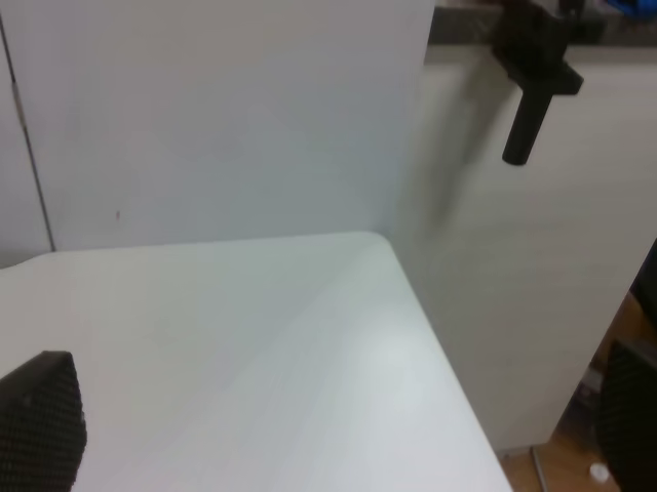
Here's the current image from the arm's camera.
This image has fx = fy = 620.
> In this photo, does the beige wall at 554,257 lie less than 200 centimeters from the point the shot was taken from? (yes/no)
yes
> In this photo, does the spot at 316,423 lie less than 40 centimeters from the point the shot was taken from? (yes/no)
no
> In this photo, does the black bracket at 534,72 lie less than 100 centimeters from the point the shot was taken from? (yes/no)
yes
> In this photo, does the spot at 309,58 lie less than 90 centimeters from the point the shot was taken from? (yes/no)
yes
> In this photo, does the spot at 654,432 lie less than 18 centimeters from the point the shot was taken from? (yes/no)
yes
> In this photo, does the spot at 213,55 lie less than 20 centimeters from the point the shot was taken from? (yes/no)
no
